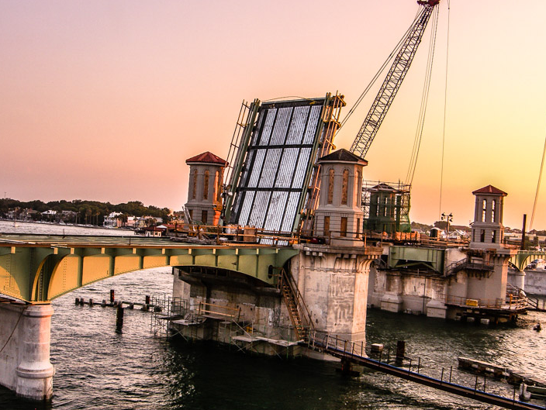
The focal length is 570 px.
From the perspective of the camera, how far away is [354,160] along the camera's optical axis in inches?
1514

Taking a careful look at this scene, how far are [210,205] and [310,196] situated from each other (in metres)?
8.88

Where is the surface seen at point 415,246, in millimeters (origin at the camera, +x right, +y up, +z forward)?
(17304, -5091, 69078)

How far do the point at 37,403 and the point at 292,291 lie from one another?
58.1ft

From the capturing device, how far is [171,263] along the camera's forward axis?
1268 inches

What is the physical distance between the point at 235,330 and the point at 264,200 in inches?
471

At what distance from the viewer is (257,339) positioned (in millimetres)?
37156

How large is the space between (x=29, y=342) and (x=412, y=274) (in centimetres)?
4915

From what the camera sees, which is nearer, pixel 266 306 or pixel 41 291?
pixel 41 291

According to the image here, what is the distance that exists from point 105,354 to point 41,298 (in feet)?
40.1

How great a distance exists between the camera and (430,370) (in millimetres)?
37721

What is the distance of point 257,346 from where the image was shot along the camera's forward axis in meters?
38.8

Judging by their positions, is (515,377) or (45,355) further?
(515,377)

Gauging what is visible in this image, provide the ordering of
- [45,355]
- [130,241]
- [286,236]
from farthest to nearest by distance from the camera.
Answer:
[286,236]
[130,241]
[45,355]

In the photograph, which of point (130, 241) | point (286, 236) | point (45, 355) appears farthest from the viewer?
point (286, 236)

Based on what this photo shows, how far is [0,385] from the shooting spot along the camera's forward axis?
28.1m

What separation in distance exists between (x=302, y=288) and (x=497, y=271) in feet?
113

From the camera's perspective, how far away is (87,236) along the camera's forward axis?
3974 centimetres

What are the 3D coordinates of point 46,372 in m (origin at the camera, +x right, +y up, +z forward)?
(-10.45, -7.72, 26.35)

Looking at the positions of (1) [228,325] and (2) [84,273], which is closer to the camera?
(2) [84,273]

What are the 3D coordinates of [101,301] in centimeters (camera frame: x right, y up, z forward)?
(-1813, -1024, 6036)

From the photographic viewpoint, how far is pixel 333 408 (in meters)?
29.1

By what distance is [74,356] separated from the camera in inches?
1420
